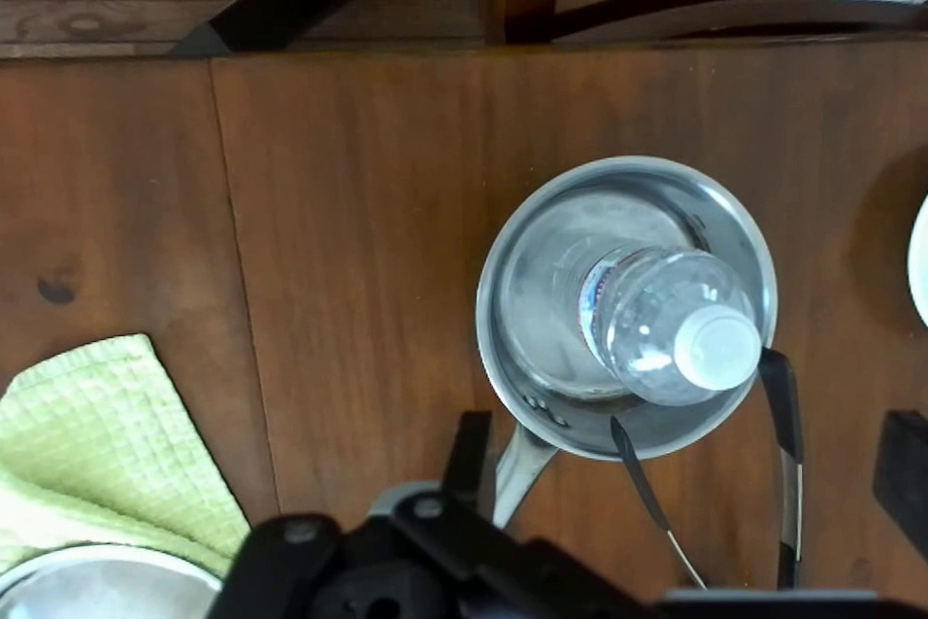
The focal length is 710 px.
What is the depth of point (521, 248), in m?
0.415
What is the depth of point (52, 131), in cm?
37.9
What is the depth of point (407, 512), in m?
0.113
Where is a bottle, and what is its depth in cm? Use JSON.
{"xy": [655, 299], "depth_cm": 27.3}
